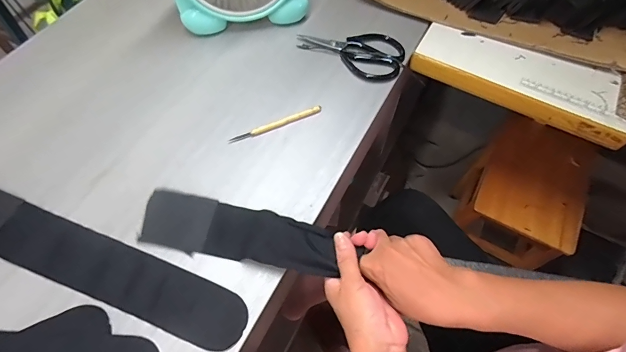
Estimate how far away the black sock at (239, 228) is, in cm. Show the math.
Edges: (144, 215), (335, 256)
Real span across the view ≈ 24.6 cm
Span in pixels = √((335 − 144)² + (256 − 215)²) = 195 px
Focal length ≈ 360 px
Depth = focal length × real span / span in pixels = 360 × 24.6 / 195 = 45.4 cm
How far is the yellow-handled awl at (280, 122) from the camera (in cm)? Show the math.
Edges: (228, 142), (321, 108)
Real span across the view ≈ 15.1 cm
Span in pixels = √((321 − 228)² + (142 − 108)²) = 99 px
Depth = focal length × real span / span in pixels = 360 × 15.1 / 99 = 54.9 cm
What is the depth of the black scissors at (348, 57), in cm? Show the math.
Edges: (297, 47), (404, 48)
Real span across the view ≈ 18.1 cm
Span in pixels = √((404 − 297)² + (48 − 47)²) = 107 px
Depth = focal length × real span / span in pixels = 360 × 18.1 / 107 = 60.9 cm
